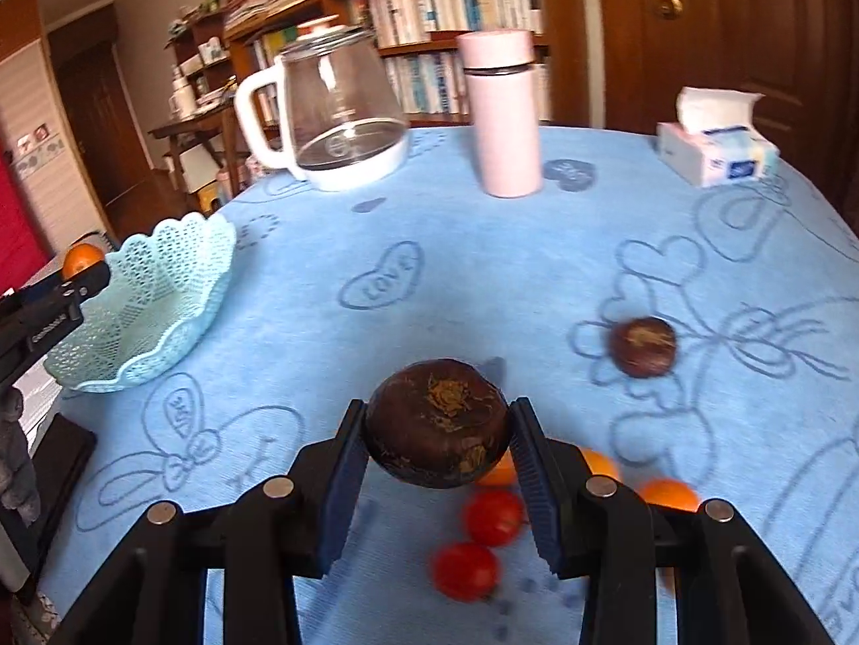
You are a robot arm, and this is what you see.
Query: Seen from the camera, which direction should I sweep my arm to get from the dark brown wrinkled fruit located at 437,422 over to the orange located at 662,491: right or left?
Result: Right.
Query: If the arm was aimed at the dark brown wrinkled fruit located at 437,422 but stopped at the orange located at 662,491, on which side of its target did it miss, left or right?
Result: Right.
